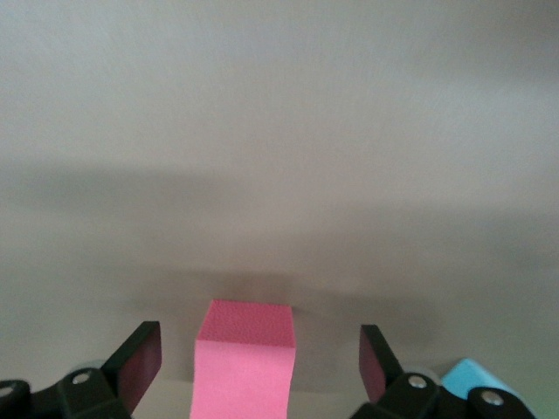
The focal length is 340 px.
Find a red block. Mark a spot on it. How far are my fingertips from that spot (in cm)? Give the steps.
Where the fingertips would meet: at (260, 341), depth ≈ 16.4 cm
Red block: at (243, 358), depth ≈ 15.3 cm
Forward = object depth − fingertip depth = 15.3 − 16.4 = -1.1 cm
Right of the fingertips ≈ -0.7 cm
Down from the fingertips ≈ 0.4 cm
Distance = √(forward² + right² + down²) = √((-1.1)² + (-0.7)² + 0.4²) = 1.4 cm
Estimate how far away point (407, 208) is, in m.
0.18
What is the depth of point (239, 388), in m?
0.16
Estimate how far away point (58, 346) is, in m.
0.20
